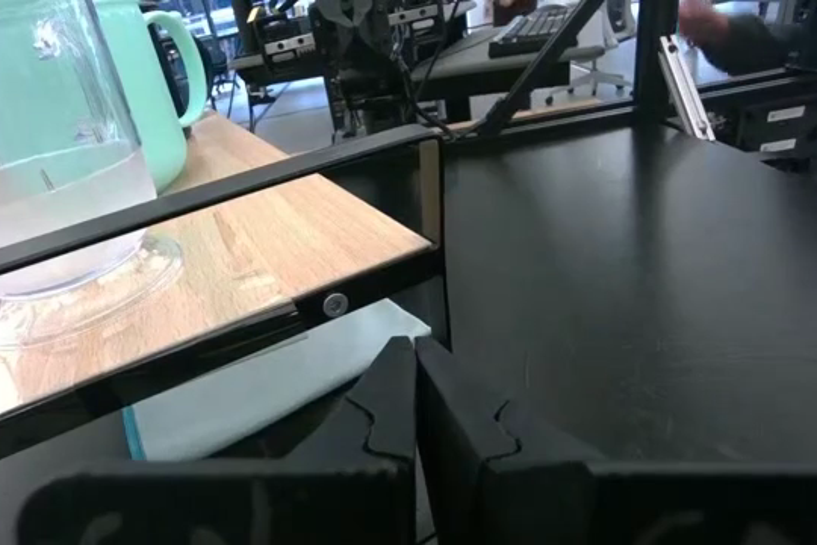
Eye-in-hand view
<question>What is the vertical displacement of the handle from the gripper axis in the gripper's frame?</question>
<answer>up: 0.084 m</answer>
<question>Looking at the gripper, is the handle off to its left or its right?</question>
<answer>left</answer>
<question>How far must I push the gripper forward so the fingertips line up with the handle?</question>
<answer>about 0.211 m</answer>
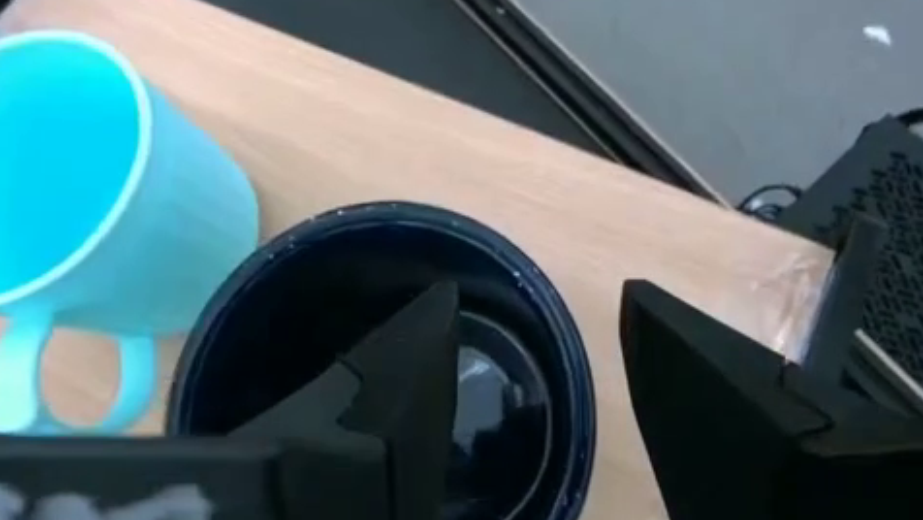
<question>What is the vertical displacement of the handle from the gripper axis in the gripper's frame?</question>
<answer>down: 0.052 m</answer>
<question>Looking at the gripper, is the handle off to its left or its right?</question>
<answer>left</answer>
<question>How far must I push the gripper forward so the fingertips line up with the handle?</question>
<answer>about 0.033 m</answer>
